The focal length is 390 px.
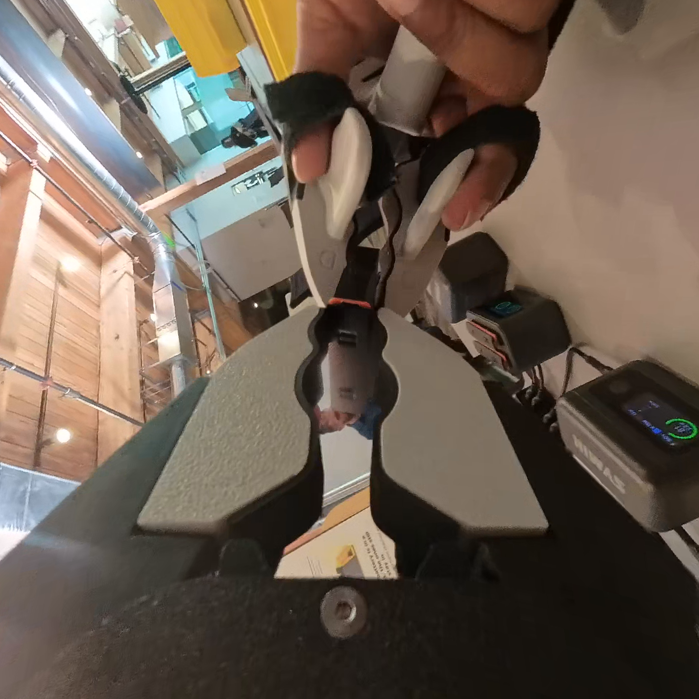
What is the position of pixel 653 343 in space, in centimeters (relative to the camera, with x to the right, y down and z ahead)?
(17.4, -0.4, 22.4)

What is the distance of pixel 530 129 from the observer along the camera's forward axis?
143mm

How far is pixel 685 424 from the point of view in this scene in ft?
0.641

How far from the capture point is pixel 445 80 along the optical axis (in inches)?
6.17

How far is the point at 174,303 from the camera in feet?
15.376

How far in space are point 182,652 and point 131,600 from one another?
0.013 meters

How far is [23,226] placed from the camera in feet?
11.451

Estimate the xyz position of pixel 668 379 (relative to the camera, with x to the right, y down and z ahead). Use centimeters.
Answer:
(17.6, 1.6, 21.7)

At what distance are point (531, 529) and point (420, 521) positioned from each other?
0.018 m

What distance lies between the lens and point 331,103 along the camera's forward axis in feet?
0.450

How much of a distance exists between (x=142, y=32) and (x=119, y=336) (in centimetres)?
387.9

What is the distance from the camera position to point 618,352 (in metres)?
0.261

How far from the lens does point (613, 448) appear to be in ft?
0.663

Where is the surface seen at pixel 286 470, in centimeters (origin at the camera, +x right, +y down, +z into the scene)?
(-1.1, 2.2, 7.2)

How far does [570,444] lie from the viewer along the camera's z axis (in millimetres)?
246
